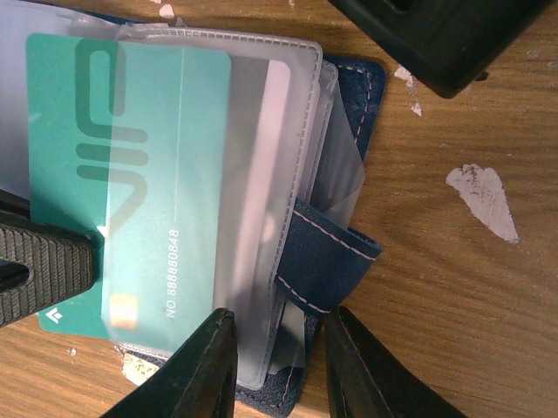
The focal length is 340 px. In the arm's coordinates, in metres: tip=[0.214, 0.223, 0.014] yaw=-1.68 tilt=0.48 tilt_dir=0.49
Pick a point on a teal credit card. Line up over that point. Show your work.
Teal credit card: at (128, 117)
Spot straight below the gripper: (282, 327)
Gap right in the picture ~ -0.039 m
Gap up in the picture ~ 0.058 m
Picture right, in the arm's axes = (cos(yaw), sin(yaw)) = (cos(-1.68), sin(-1.68)) = (-0.109, -0.994)
Picture up, in the arm's axes = (-sin(yaw), cos(yaw)) = (0.994, -0.109)
Move = gap right * picture right + gap up * picture up = -0.039 * (-0.109, -0.994) + 0.058 * (0.994, -0.109) = (0.062, 0.032) m
Goal = tip + move = (0.214, 0.223) + (0.062, 0.032) = (0.276, 0.255) m
Length of the move = sqrt(0.062**2 + 0.032**2) = 0.070 m
Lined up already (within 0.02 m)? 0.070 >= 0.02, so no
